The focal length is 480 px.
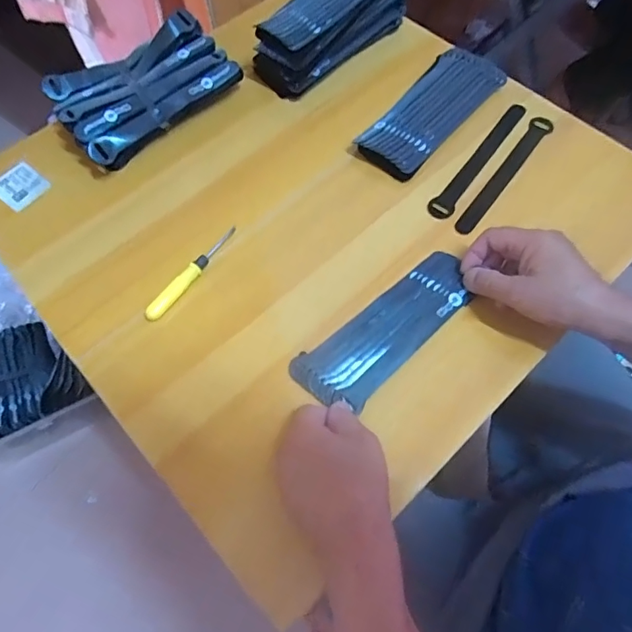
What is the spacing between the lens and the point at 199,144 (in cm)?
56.4

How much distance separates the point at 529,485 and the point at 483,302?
226 millimetres

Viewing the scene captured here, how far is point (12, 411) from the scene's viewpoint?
84.6 cm

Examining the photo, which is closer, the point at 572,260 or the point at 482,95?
the point at 572,260

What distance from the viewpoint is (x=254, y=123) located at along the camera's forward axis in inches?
22.62

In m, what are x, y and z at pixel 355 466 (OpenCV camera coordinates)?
(0.028, 0.105, 0.334)

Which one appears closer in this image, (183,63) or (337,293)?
(337,293)

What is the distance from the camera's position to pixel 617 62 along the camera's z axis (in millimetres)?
1114

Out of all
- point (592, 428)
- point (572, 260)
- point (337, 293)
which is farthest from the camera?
point (592, 428)

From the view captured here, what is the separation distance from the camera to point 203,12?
680 mm

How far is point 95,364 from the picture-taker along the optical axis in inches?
17.26

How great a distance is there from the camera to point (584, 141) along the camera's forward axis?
1.760 ft

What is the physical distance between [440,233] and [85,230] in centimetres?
38.0

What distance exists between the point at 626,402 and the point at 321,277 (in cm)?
37.7

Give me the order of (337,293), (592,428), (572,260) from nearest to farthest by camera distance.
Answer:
(572,260) < (337,293) < (592,428)

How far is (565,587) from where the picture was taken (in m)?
0.300

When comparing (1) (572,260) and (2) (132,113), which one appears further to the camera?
(2) (132,113)

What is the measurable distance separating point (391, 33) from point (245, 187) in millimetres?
284

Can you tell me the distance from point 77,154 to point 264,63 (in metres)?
0.248

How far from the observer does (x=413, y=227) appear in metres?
0.507

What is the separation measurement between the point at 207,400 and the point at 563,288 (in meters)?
0.311

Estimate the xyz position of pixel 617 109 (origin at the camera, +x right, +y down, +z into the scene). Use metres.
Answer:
(0.771, -0.529, 1.218)

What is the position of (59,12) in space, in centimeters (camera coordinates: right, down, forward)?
(-39.0, -46.1, 72.3)
